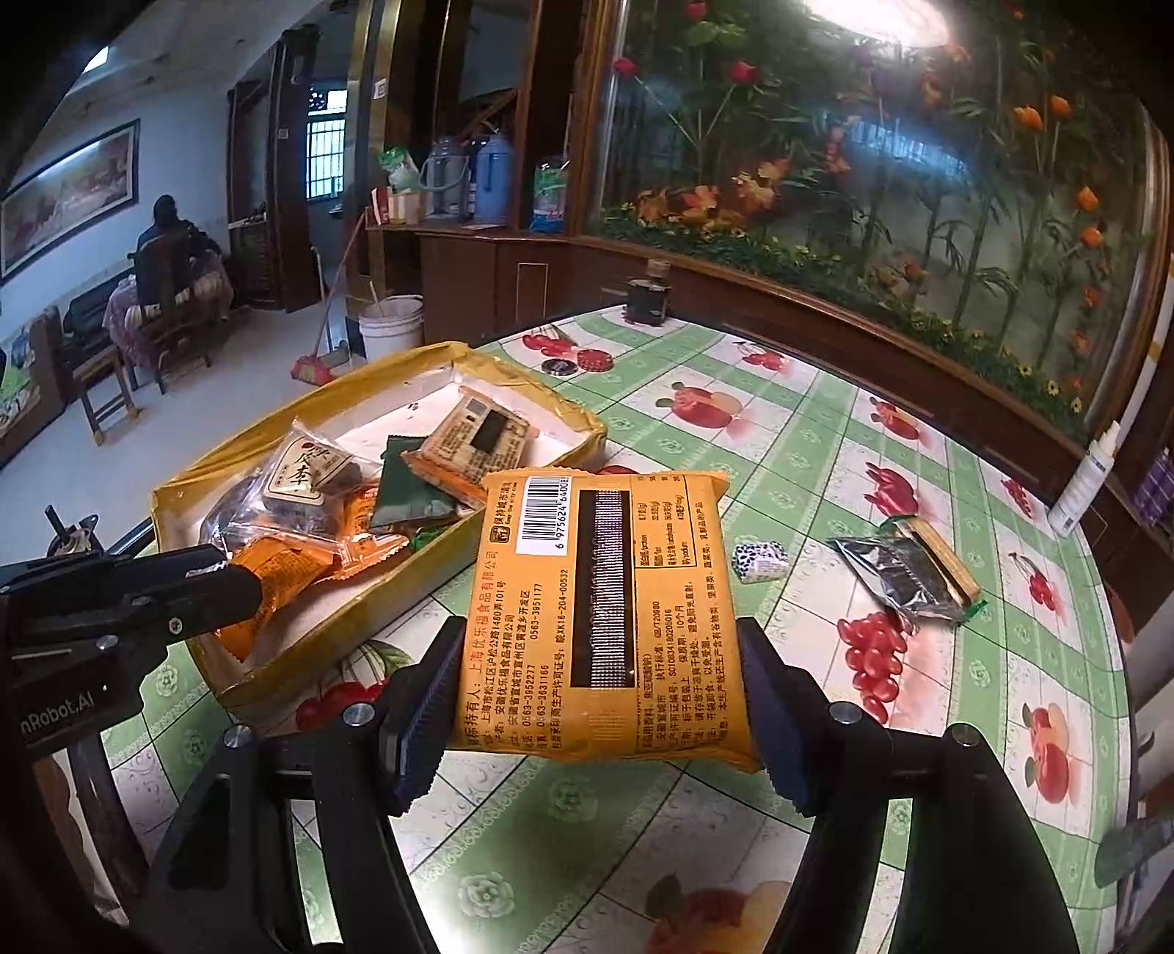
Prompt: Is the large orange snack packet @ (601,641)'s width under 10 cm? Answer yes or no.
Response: yes

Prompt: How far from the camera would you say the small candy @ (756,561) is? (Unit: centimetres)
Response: Estimated at 25.8 cm.

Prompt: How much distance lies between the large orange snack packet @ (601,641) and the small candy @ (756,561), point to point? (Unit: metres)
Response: Somewhere around 0.179 m.

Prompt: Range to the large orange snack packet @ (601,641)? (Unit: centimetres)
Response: The large orange snack packet @ (601,641) sits about 10.5 cm away.

